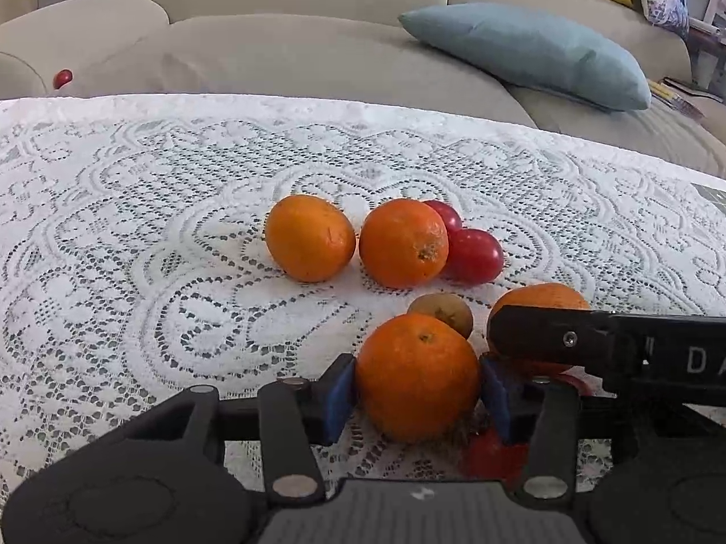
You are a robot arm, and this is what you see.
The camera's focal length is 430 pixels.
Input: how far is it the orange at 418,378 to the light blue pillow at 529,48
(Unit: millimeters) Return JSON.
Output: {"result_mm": 656}
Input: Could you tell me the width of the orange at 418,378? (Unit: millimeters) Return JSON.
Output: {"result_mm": 40}
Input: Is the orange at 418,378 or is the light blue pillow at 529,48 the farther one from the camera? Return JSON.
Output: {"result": "light blue pillow"}
